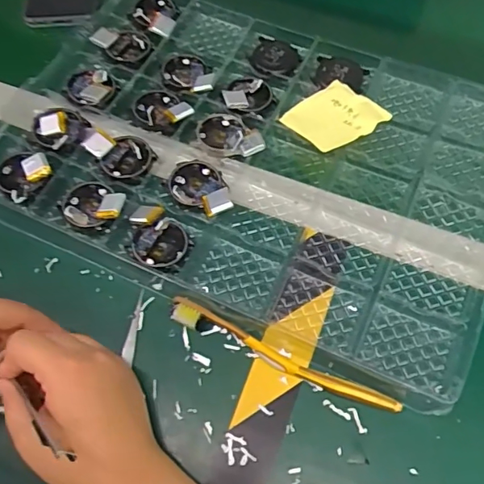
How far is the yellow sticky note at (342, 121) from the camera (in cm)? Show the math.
Endpoints: (278, 120), (392, 116)
True size ≈ 10.2 cm
Apparent size = sqrt((392 - 278)^2 + (120 - 116)^2) = 114 px
Focal length ≈ 510 px
Depth = focal length * true size / apparent size = 510 * 10.2 / 114 = 45.6 cm
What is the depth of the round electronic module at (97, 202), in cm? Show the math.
Endpoints: (62, 204), (124, 204)
True size ≈ 5.2 cm
Apparent size = 124 - 62 = 62 px
Depth = focal length * true size / apparent size = 510 * 5.2 / 62 = 42.8 cm
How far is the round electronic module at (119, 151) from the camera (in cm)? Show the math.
Endpoints: (94, 130), (145, 174)
True size ≈ 5.9 cm
Apparent size = sqrt((145 - 94)^2 + (174 - 130)^2) = 67 px
Depth = focal length * true size / apparent size = 510 * 5.9 / 67 = 44.9 cm
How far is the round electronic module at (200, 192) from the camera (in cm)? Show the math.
Endpoints: (168, 189), (228, 189)
True size ≈ 5.1 cm
Apparent size = 228 - 168 = 60 px
Depth = focal length * true size / apparent size = 510 * 5.1 / 60 = 43.4 cm
